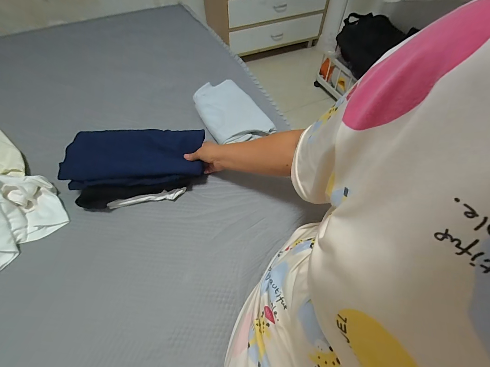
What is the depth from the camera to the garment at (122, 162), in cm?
58.2
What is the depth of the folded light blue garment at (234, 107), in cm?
71.6
